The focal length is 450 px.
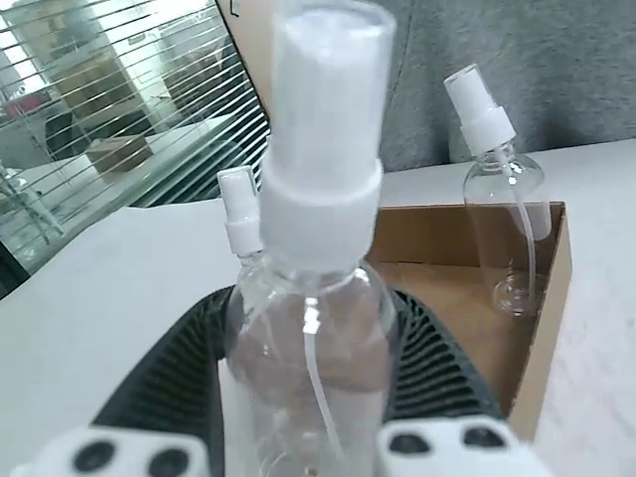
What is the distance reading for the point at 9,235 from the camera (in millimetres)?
776

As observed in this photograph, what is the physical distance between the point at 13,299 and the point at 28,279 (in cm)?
4.6

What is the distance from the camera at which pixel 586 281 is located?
30.3cm

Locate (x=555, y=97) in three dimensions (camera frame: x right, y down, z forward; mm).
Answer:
(207, -129, 412)

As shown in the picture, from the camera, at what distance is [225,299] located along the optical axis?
12.2cm

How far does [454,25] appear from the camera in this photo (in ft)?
1.337

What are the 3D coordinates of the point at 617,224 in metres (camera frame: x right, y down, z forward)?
(0.217, -0.011, 0.338)

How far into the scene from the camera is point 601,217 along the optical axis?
35.1 centimetres

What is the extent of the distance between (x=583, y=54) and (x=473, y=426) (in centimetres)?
40.0

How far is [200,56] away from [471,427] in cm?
121.3

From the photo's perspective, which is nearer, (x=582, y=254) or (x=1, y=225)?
(x=582, y=254)

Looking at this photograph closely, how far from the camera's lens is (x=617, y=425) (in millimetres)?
215

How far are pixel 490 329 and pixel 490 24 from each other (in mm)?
268

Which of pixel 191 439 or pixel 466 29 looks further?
pixel 466 29

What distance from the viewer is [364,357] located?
106mm

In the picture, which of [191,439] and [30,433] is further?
[30,433]

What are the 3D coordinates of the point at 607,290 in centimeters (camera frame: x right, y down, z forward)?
(17.9, 3.3, 28.9)

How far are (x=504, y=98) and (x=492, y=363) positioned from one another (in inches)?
10.74

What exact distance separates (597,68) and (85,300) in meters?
0.622

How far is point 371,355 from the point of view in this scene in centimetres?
10.6

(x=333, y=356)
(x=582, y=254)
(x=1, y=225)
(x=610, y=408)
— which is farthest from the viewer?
(x=1, y=225)

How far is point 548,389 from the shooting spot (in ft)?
0.808

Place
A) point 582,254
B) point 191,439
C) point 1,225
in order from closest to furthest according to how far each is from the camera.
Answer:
point 191,439 < point 582,254 < point 1,225
